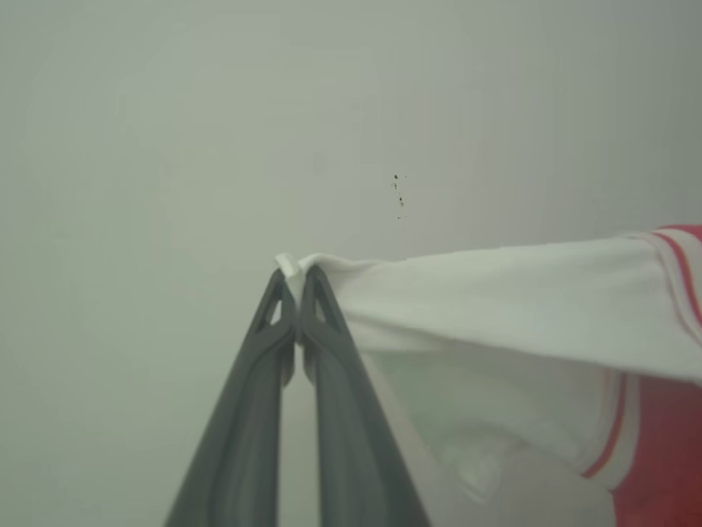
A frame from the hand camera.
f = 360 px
**depth of the surface at (471, 190) relative to the surface at (294, 116), how much more**
10.8 centimetres.

**depth of the surface at (381, 135) relative to the surface at (232, 165), how much more**
6.0 centimetres.

**Distance between the surface at (164, 264) and the surface at (294, 116) please**
20.9 centimetres.

